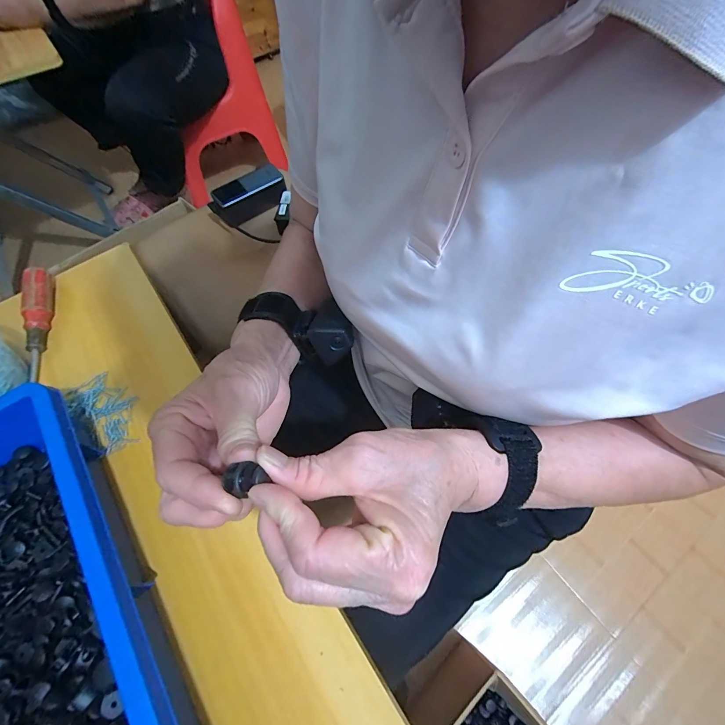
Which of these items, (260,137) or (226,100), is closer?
(226,100)

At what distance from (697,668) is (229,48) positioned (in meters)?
1.80

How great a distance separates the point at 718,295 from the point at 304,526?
0.574 feet

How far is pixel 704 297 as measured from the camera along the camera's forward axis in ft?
0.39

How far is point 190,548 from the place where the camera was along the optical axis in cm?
27.1

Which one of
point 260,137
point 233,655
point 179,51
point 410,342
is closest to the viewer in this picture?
point 410,342

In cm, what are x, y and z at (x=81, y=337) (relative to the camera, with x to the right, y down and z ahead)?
(-31.0, -2.7, 37.3)

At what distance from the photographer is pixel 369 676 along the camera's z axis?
23.1 cm

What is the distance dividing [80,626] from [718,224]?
0.40 m

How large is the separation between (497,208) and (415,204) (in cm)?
4.0

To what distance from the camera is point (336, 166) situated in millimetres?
198

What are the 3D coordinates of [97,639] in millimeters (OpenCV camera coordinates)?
(-176, 184, 225)

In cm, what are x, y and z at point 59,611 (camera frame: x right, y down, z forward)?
(-21.1, 17.3, 23.6)

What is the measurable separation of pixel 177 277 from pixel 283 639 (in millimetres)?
560

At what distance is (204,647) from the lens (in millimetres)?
237

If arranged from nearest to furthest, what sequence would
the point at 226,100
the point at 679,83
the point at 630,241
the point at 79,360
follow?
the point at 679,83 → the point at 630,241 → the point at 79,360 → the point at 226,100

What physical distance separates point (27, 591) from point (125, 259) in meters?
0.35

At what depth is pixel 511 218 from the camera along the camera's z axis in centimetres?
14.2

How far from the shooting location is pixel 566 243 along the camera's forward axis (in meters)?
0.13

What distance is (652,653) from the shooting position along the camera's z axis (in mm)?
606

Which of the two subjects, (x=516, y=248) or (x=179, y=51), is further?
(x=179, y=51)

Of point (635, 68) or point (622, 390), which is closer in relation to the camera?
point (635, 68)

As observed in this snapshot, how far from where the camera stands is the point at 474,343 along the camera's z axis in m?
0.18
